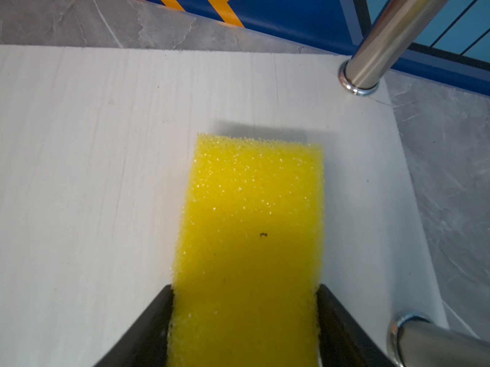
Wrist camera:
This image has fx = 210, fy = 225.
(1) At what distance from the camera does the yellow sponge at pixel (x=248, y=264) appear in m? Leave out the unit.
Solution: 0.087
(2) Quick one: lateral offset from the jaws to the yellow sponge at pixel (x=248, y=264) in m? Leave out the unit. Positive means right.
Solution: 0.001
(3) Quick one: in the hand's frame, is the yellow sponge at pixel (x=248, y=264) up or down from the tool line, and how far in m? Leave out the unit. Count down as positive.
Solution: -0.018
